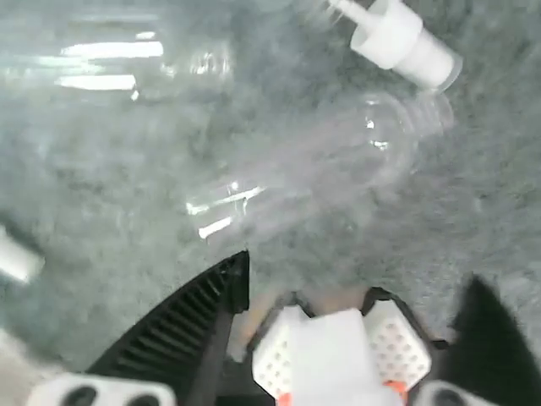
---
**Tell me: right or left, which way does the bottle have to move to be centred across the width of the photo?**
Left

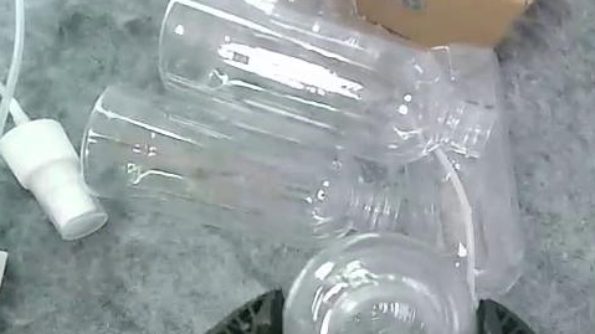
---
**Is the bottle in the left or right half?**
Left

